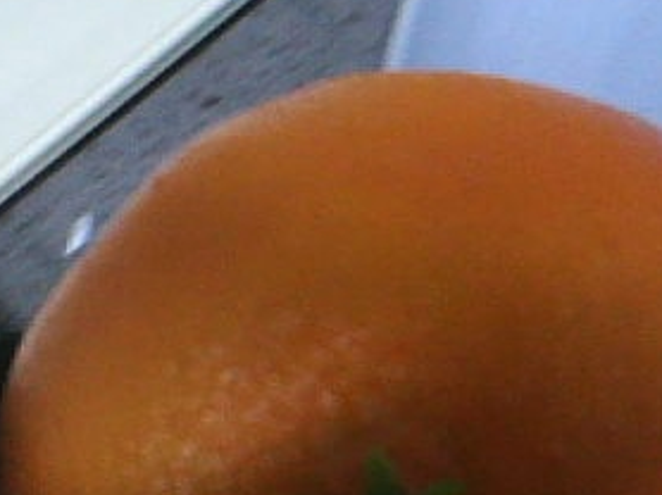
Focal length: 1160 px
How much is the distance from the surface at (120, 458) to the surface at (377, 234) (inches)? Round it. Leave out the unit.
1
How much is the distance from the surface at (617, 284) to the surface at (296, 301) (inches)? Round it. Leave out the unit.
1
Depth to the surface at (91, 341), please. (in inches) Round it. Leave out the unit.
3
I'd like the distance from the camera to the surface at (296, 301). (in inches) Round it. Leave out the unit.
3
